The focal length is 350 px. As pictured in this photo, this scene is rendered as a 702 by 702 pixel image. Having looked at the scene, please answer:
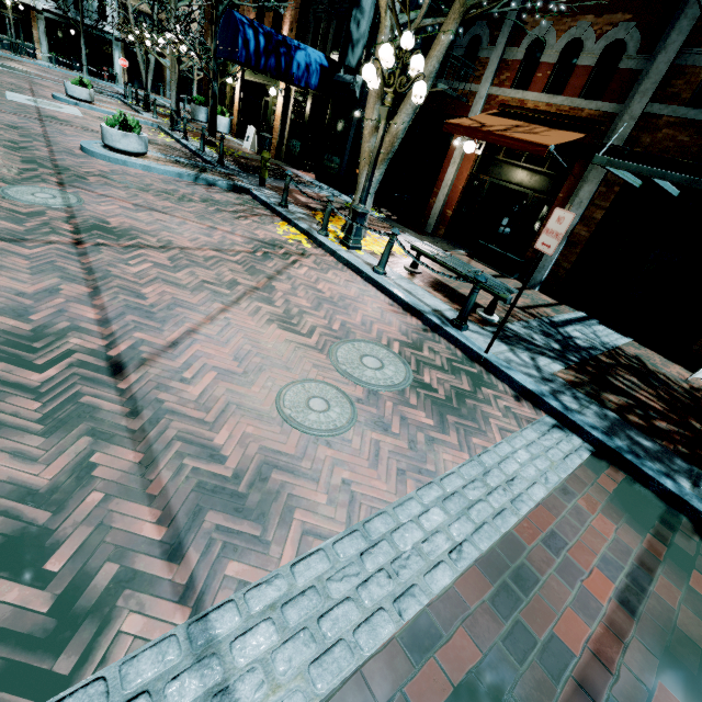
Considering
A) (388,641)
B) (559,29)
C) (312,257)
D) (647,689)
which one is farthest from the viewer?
(559,29)

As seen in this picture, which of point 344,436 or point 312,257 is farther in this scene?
point 312,257

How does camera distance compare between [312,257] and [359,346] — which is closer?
[359,346]

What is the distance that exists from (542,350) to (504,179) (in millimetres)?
6966

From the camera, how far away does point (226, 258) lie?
5.67 meters

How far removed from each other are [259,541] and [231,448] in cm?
75

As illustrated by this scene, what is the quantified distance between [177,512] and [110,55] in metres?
44.3

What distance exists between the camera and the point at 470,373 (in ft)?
15.5

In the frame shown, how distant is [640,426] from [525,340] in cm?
196

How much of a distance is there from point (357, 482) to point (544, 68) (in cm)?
1149

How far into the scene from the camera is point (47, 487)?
208 centimetres

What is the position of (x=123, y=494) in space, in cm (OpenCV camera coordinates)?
(-140, 88, 216)

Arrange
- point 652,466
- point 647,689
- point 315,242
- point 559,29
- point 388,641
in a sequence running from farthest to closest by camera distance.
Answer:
1. point 559,29
2. point 315,242
3. point 652,466
4. point 647,689
5. point 388,641

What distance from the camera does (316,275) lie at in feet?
20.1

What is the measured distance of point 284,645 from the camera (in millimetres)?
1762

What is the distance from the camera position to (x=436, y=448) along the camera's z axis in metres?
3.30

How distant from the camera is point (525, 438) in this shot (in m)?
3.82

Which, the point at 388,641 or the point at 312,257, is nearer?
the point at 388,641

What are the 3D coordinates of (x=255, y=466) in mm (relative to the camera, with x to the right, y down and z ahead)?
(-707, 853, 2586)

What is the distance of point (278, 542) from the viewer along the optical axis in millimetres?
2180

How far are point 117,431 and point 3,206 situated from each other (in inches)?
192

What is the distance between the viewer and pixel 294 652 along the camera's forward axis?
1751 mm

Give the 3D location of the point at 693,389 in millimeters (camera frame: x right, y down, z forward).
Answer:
(6153, 699, 6301)
